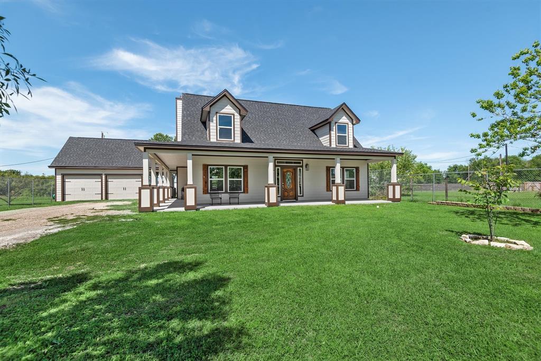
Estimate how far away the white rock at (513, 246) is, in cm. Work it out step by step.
Opposite edges: (505, 244), (521, 247)
True size ≈ 36.9 cm
Size in the image = √((521 - 505)² + (247 - 244)²) = 16 px
Focal length ≈ 220 px
Distance from the camera = focal length × true size / size in the image = 220 × 36.9 / 16 = 507.4 cm
